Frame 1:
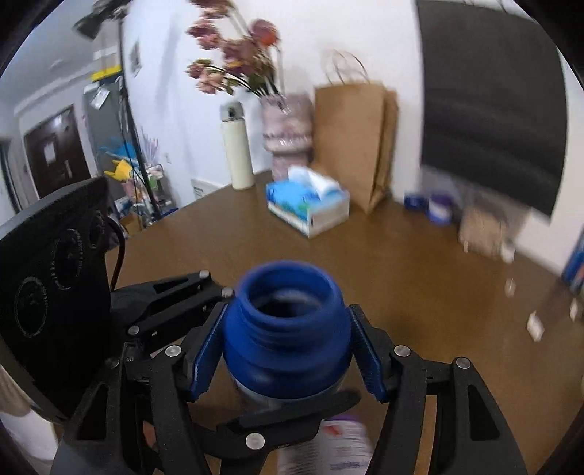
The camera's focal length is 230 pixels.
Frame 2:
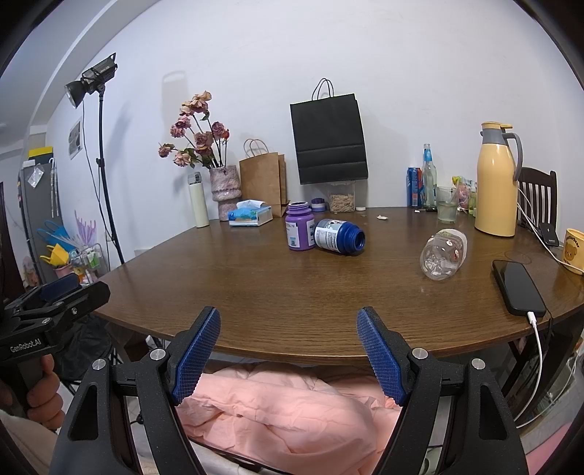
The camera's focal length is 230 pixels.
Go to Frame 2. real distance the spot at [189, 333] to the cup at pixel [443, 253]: 333 mm
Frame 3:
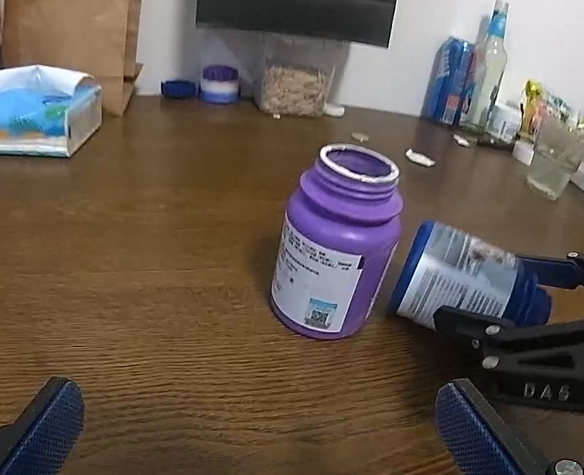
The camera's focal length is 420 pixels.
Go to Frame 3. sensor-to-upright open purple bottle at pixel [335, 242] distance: 198 mm
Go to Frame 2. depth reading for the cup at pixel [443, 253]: 276 mm
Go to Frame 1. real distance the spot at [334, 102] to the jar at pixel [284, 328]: 479 mm
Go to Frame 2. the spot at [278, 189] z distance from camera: 851 mm
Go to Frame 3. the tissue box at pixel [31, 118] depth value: 338 mm
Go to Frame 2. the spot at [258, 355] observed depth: 216 mm
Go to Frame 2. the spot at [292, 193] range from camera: 940 mm
